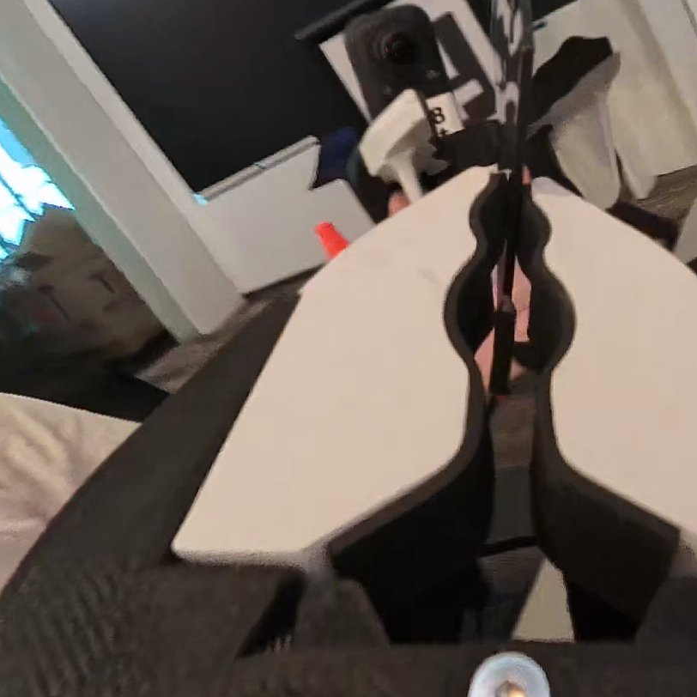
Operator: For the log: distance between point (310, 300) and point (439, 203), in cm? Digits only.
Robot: 3.0
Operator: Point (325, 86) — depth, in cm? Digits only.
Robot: 175.6
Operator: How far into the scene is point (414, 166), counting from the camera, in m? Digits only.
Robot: 0.235
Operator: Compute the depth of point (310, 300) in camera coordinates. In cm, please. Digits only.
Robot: 9.9
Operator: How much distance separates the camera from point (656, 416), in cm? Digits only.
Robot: 7.4
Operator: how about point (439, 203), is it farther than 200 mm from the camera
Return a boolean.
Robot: false
